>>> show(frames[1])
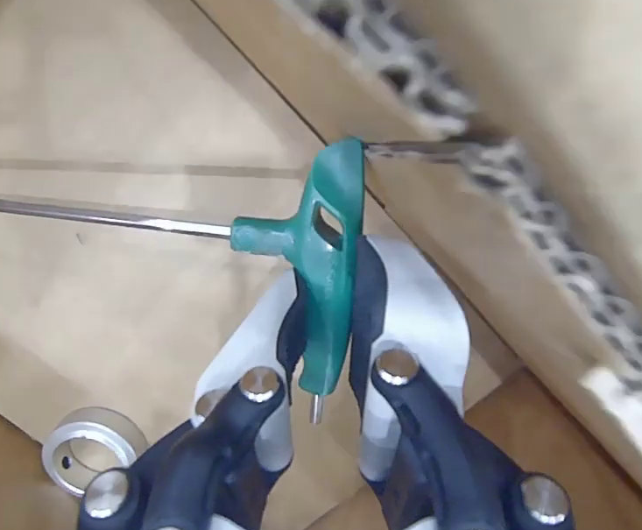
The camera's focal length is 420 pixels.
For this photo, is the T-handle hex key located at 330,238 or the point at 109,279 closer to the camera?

The T-handle hex key located at 330,238.

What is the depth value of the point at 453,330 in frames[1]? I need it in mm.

Roughly 93 mm.

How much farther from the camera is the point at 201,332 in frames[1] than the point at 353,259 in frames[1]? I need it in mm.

Roughly 79 mm.

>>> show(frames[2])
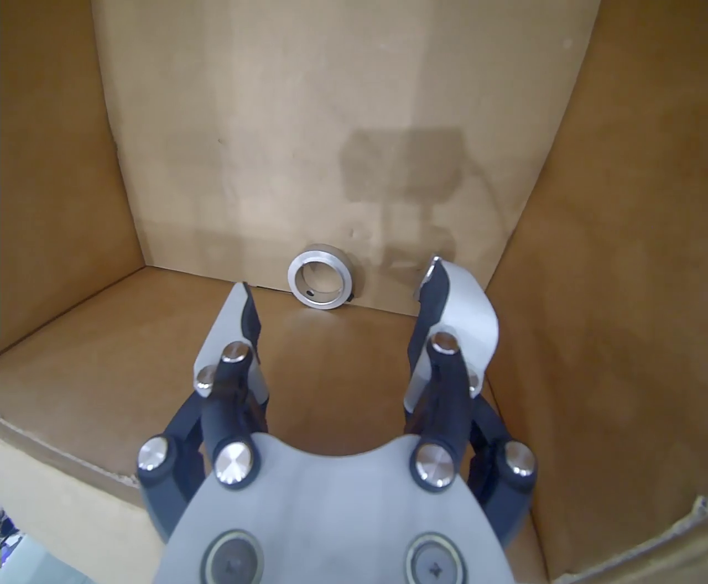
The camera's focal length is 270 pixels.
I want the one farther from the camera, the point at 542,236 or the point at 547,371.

The point at 542,236.

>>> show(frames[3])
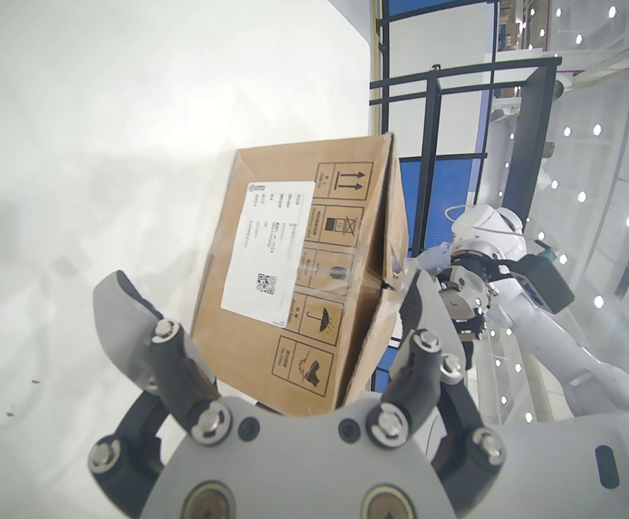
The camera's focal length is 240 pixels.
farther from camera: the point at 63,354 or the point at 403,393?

The point at 63,354.

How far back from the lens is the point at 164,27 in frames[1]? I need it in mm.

Roughly 163 mm.

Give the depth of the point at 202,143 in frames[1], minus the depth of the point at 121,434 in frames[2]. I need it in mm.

62 mm.

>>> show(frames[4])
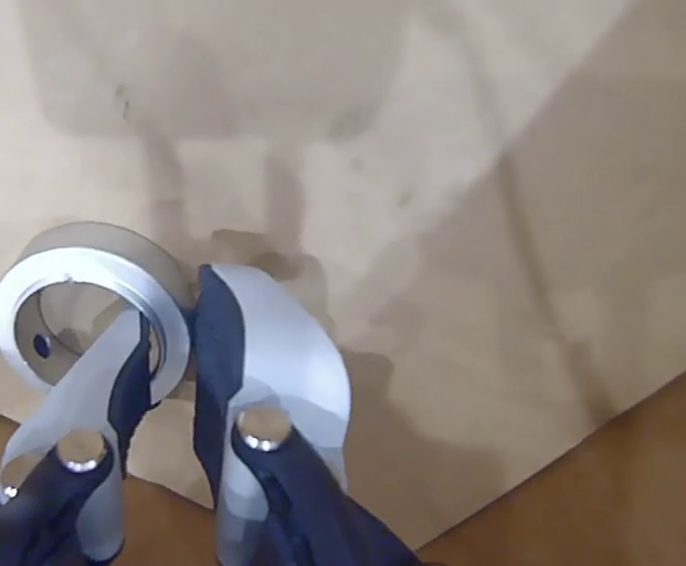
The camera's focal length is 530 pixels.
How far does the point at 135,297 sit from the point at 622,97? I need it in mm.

Roughly 102 mm.

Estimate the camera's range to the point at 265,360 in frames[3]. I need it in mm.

Roughly 195 mm.

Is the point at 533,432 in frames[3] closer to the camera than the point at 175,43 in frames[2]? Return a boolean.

False

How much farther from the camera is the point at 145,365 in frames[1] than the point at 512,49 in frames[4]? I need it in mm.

98 mm.

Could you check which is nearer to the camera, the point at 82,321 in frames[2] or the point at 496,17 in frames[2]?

The point at 496,17 in frames[2].

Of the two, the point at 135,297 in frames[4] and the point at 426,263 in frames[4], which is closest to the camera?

The point at 135,297 in frames[4].

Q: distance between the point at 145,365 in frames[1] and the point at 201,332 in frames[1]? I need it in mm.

Roughly 34 mm.

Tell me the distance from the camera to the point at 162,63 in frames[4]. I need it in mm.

Roughly 96 mm.

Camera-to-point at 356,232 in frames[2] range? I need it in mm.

Roughly 183 mm.

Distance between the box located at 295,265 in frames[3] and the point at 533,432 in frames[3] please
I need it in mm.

Roughly 559 mm.

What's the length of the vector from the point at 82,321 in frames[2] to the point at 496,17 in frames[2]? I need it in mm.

Roughly 301 mm.

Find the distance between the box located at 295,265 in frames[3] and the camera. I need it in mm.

Roughly 196 mm.

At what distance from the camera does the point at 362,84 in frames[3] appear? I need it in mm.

Roughly 563 mm.

